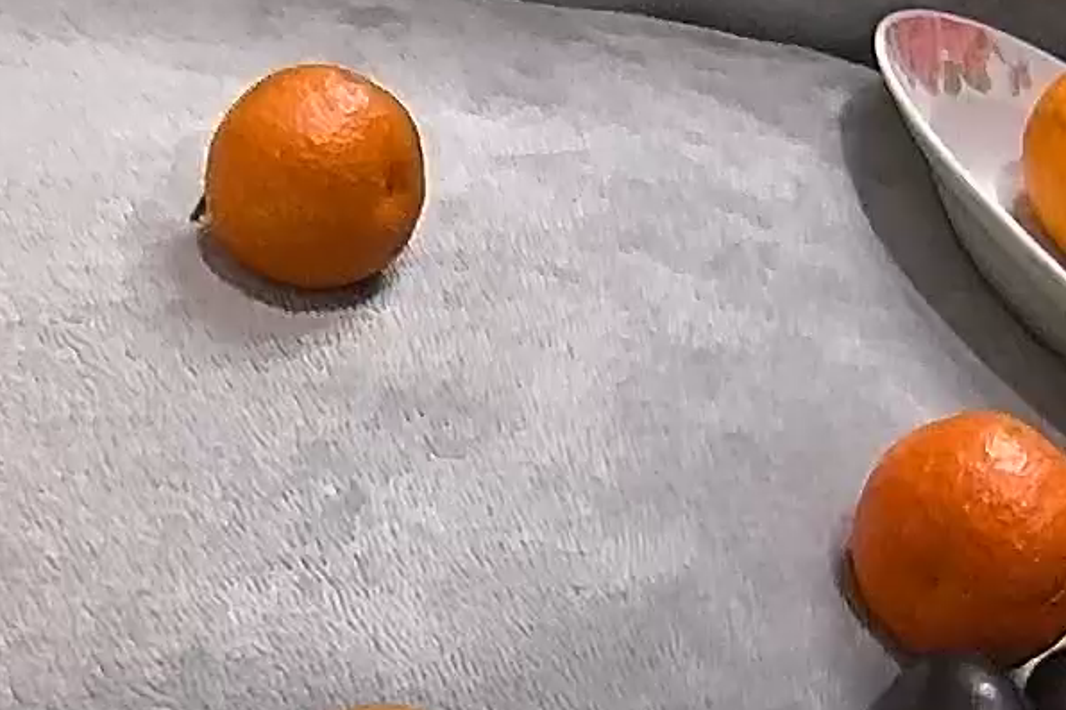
In terms of width, is the small mandarin smaller than 0.02 m?
[A] Yes [B] No
Answer: B
The camera is staying still. Which way should the small mandarin move so it's centred from side to side in the photo?
[A] right [B] left
Answer: A
